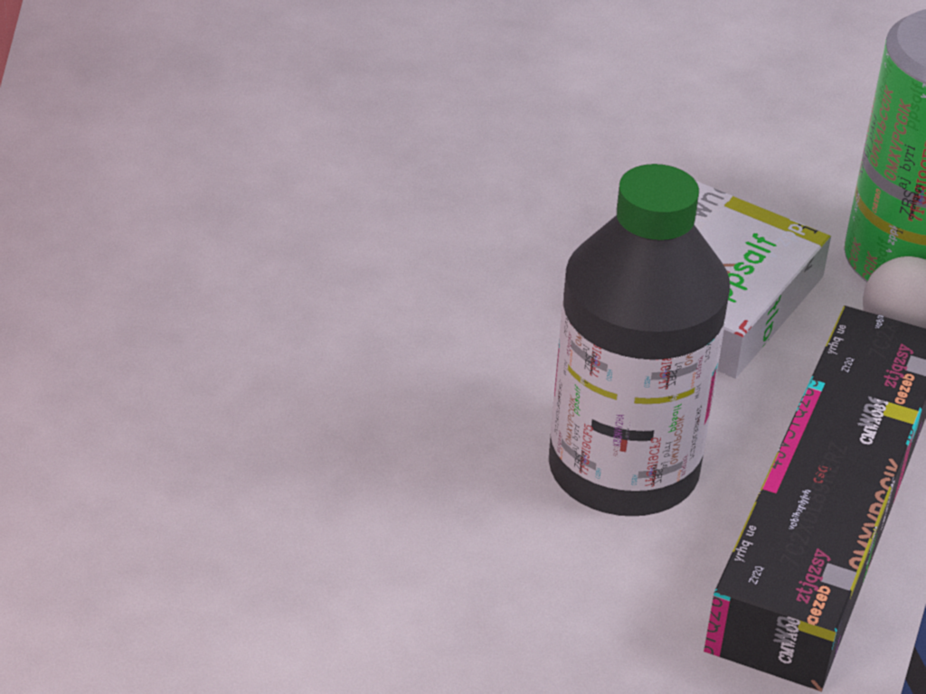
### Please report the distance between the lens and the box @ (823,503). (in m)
Approximately 0.807 m

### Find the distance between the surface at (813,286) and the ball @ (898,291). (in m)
Approximately 0.059 m

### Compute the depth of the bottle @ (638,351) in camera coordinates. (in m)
Approximately 0.789 m

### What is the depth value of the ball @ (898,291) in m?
Approximately 0.909 m

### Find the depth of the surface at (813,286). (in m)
Approximately 0.960 m

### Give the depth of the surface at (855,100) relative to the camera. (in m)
Approximately 1.080 m

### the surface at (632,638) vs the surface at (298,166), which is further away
The surface at (298,166)

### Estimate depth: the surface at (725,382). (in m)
Approximately 0.911 m

